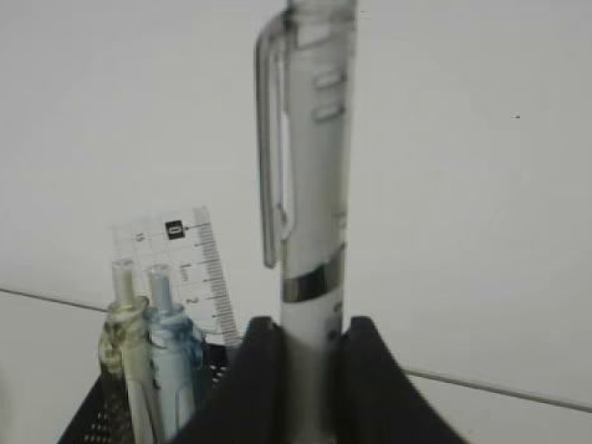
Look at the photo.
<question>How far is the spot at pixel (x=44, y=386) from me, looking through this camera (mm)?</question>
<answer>Roughly 295 mm from the viewpoint.</answer>
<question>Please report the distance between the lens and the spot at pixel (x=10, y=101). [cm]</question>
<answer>It's 52.5 cm away.</answer>
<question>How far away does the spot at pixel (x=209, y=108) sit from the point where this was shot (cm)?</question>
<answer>49.4 cm.</answer>
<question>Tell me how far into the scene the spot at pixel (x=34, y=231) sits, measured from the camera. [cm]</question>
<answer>Around 38.4 cm.</answer>
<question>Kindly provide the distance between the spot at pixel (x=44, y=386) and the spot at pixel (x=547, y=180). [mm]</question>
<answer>They're about 314 mm apart.</answer>
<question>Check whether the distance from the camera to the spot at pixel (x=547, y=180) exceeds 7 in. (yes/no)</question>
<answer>Yes</answer>
